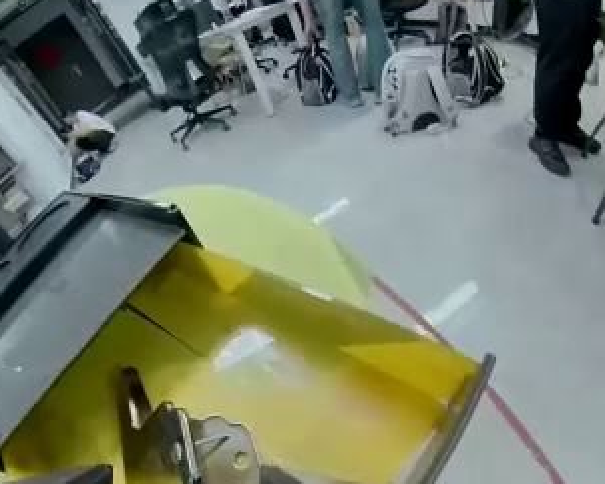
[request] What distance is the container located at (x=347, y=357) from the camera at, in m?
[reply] Roughly 0.167 metres
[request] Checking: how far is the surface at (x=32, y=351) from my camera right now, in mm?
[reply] Roughly 133 millimetres
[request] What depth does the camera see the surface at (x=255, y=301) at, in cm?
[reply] Roughly 19.5 centimetres
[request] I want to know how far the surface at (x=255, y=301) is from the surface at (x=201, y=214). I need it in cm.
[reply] Roughly 15.5 centimetres
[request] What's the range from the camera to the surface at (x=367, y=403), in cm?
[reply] Roughly 14.8 centimetres
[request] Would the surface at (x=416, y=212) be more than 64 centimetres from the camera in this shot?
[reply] Yes
